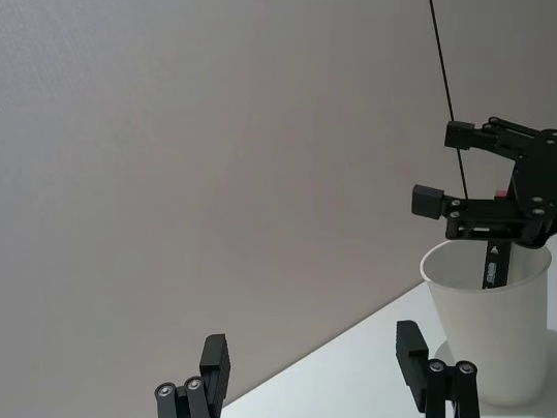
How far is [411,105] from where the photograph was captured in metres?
0.45

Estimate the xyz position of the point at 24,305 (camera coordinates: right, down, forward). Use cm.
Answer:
(-19.1, 7.3, 31.2)

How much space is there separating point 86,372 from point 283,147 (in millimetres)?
255

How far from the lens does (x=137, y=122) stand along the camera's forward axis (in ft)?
1.08

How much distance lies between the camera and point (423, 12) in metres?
0.44

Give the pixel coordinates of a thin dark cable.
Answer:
[444,75]

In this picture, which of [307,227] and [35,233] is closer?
[35,233]

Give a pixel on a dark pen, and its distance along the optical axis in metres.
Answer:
(491, 268), 0.306 metres

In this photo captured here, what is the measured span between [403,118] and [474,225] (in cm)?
24.2

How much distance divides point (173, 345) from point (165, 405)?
232mm

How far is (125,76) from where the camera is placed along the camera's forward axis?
321 millimetres

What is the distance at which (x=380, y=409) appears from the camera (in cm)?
33.3

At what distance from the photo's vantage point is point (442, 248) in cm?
32.6

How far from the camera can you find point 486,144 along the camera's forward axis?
0.28 metres

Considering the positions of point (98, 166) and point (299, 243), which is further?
point (299, 243)

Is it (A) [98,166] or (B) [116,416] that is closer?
(A) [98,166]

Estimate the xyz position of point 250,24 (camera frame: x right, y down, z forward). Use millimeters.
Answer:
(-24, -162, 357)

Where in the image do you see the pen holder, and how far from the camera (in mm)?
[493,339], 270 mm

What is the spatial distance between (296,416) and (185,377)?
10.5 cm

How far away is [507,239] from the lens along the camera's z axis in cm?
22.9
